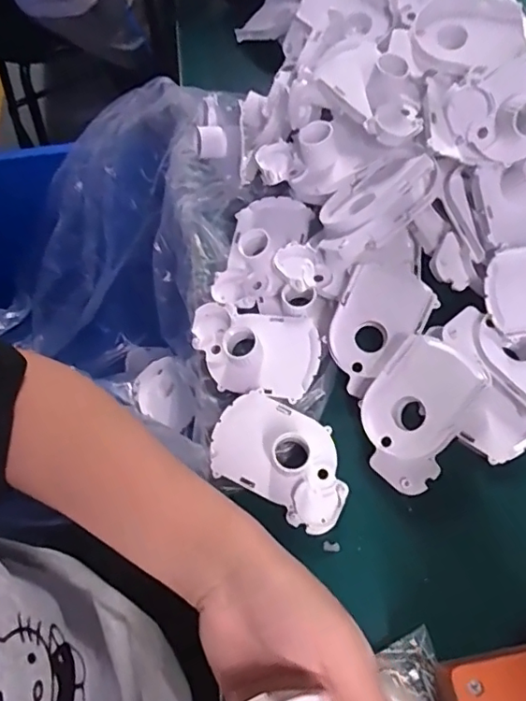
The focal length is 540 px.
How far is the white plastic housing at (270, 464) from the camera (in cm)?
38.4
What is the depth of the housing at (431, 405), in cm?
37.5
